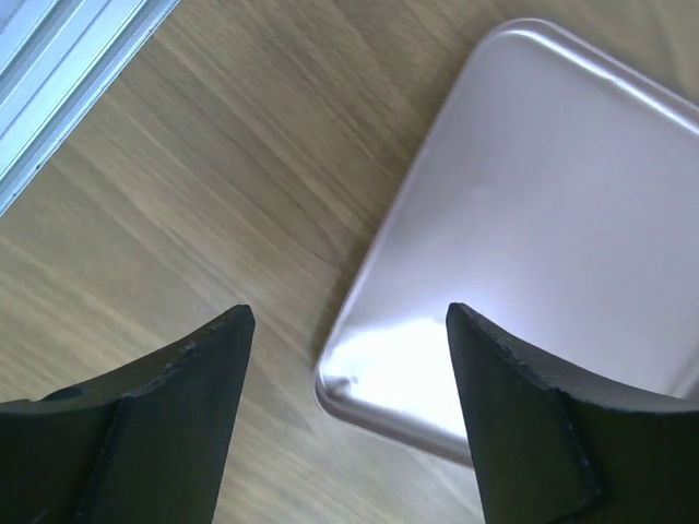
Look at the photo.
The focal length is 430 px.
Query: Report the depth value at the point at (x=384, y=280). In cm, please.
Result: 19.2cm
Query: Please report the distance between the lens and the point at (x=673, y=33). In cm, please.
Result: 16.9cm
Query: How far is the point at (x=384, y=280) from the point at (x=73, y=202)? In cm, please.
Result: 13.4cm
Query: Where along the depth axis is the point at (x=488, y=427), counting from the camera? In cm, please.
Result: 10.7cm
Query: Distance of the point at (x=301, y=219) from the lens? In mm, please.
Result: 182mm
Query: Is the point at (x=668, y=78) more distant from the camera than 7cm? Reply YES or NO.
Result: YES
